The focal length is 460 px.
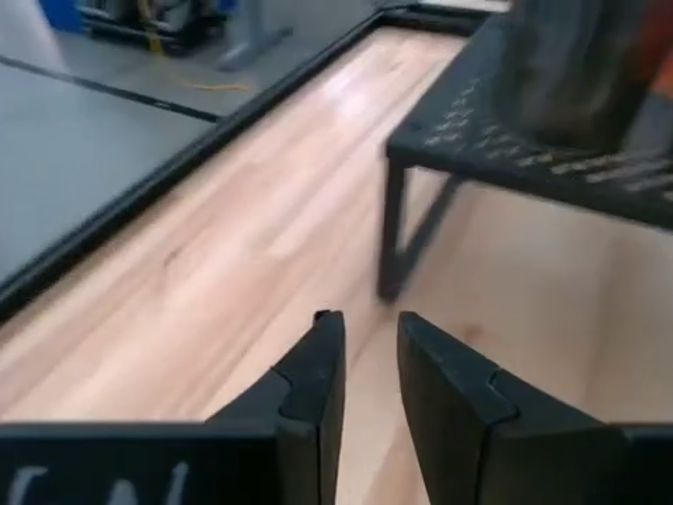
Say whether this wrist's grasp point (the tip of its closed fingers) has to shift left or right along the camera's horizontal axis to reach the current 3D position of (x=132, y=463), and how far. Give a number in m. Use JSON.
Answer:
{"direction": "left", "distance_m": 0.025}

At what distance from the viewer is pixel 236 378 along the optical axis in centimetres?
30.0

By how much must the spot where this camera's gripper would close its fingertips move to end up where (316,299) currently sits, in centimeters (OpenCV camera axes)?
(-2.5, 1.6, 23.5)

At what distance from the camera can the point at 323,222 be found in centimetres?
40.7

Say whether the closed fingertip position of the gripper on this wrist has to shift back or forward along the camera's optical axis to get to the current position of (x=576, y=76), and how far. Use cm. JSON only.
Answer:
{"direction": "forward", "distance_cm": 9.5}

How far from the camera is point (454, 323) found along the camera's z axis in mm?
324

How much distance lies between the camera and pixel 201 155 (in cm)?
47.6

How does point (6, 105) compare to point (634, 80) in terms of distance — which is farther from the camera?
point (6, 105)

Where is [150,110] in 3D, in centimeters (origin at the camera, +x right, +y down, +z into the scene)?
(-98.3, -75.2, 238.8)

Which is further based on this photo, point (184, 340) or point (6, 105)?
point (6, 105)

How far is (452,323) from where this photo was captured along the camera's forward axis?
1.065 ft

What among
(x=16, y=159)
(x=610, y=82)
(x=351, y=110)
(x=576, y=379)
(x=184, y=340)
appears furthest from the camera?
(x=16, y=159)

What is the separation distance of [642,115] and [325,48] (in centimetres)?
51.7

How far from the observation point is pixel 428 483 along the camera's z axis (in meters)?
0.08

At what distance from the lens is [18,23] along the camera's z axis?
3.43m

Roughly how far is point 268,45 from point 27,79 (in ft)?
4.88

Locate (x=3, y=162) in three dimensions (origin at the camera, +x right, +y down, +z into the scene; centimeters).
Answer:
(-155.2, -42.1, 208.3)

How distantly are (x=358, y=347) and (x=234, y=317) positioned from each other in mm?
95

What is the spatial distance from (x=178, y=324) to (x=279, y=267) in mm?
89

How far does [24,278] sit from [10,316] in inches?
1.21

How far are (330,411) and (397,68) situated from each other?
0.63 m

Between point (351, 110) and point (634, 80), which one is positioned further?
point (351, 110)

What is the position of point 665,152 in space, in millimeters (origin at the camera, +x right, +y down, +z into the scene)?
(160, -49, 221)

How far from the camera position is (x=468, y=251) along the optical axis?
0.37 m

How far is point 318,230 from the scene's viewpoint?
1.312ft

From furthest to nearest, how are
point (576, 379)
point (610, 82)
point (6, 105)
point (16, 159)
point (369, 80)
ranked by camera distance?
point (6, 105) → point (16, 159) → point (369, 80) → point (576, 379) → point (610, 82)

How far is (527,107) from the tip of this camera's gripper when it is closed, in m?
0.17
